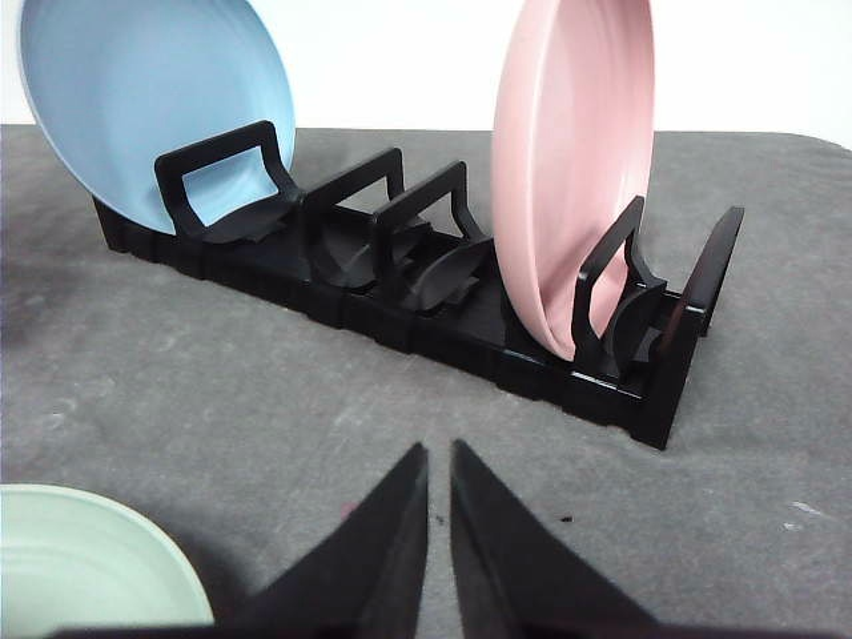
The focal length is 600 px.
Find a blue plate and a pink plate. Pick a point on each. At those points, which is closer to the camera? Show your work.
Blue plate: at (147, 105), depth ≈ 41.6 cm
Pink plate: at (573, 161), depth ≈ 34.0 cm
Depths: 34.0 < 41.6
Answer: pink plate
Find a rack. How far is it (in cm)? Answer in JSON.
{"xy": [439, 285], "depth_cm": 36.6}
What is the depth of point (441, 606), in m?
0.218
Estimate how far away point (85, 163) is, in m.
0.374
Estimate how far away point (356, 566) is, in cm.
6.9
